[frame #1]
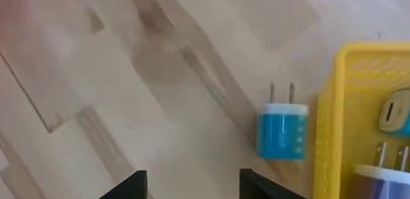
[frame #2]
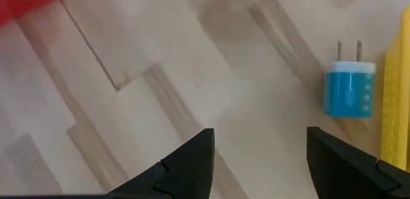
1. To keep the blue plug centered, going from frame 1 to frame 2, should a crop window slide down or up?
up
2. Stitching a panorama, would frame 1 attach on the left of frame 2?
no
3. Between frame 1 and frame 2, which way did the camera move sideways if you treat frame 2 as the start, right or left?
right
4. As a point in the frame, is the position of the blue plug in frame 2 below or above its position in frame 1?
above
